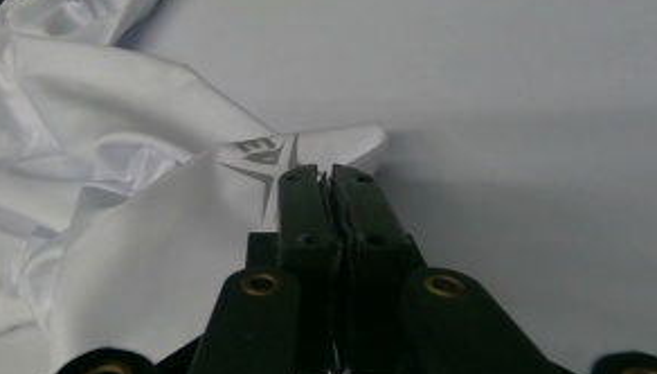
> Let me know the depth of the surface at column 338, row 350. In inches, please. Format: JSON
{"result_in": 3.3}
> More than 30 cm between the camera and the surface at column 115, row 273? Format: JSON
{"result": false}
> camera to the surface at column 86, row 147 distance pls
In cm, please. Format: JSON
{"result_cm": 19.8}
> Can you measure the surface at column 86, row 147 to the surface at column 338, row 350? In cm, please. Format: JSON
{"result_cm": 16.0}
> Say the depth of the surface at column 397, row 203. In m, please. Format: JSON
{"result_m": 0.153}
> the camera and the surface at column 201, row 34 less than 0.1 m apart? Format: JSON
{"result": false}
